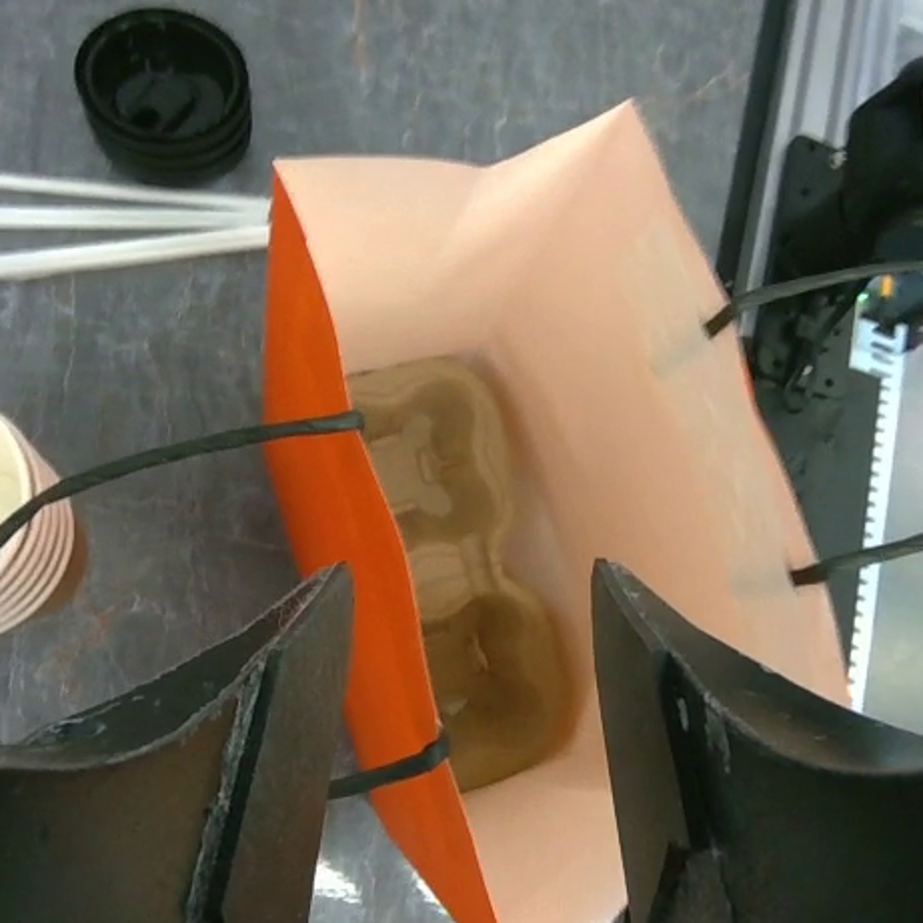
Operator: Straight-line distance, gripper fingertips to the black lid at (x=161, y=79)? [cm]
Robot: 41.9 cm
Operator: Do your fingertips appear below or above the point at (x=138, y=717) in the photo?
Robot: Above
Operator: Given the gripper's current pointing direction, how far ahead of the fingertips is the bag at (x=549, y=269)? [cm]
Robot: 16.7 cm
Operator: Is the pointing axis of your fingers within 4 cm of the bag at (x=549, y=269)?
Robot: Nope
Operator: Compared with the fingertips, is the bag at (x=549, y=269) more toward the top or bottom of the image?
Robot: Top
